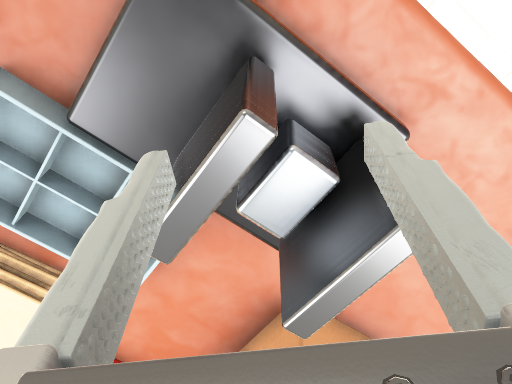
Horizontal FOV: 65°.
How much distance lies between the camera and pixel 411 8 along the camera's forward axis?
1.071 ft

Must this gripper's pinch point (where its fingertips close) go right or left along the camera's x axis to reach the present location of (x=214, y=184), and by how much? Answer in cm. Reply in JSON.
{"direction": "left", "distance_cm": 2.8}

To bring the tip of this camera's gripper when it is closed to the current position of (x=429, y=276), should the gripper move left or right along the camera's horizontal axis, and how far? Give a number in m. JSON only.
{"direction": "right", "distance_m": 0.040}

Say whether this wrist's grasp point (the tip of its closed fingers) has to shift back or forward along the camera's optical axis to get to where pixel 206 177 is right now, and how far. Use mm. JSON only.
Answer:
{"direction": "forward", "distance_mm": 60}

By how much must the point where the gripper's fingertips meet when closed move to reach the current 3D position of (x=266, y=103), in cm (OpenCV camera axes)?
(0.2, -3.7, 7.1)

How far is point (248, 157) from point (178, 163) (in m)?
0.121

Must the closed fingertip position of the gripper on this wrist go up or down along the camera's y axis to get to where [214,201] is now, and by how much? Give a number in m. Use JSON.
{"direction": "down", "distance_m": 0.021}

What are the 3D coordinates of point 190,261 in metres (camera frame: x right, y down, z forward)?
(-0.077, 0.082, 0.469)

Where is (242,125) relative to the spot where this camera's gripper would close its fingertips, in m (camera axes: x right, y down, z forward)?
(-0.011, -0.020, 0.043)

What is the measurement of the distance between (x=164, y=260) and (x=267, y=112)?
11.7cm

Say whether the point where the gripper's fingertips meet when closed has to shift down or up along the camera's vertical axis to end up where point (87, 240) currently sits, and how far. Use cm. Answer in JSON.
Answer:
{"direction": "down", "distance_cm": 3.0}

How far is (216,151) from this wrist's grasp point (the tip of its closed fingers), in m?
0.058

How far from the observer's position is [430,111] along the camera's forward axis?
36.9cm

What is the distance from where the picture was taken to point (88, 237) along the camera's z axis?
116mm

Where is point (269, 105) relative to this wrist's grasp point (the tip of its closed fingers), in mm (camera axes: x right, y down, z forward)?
(4, -36, 72)

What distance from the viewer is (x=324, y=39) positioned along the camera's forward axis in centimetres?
33.9

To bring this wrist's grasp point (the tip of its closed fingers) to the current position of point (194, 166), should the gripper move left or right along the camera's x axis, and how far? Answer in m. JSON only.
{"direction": "left", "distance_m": 0.041}

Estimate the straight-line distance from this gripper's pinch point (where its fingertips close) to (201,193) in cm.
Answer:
7.7

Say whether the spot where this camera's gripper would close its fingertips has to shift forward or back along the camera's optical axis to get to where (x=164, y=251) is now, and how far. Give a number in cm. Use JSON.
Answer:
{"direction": "forward", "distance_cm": 8.9}

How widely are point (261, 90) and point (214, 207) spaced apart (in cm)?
8.0
